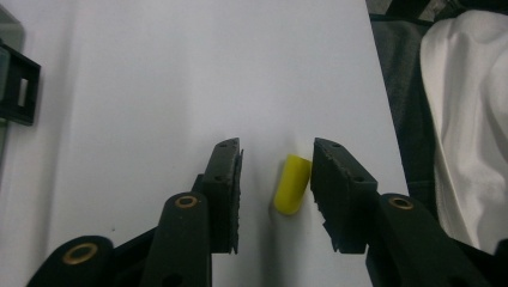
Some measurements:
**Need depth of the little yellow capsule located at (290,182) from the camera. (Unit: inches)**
4.5 in

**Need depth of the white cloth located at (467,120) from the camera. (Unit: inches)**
7.6 in

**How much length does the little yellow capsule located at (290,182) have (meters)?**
0.026 m

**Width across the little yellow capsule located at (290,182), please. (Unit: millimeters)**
11 mm

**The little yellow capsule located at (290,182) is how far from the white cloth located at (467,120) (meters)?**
0.167 m

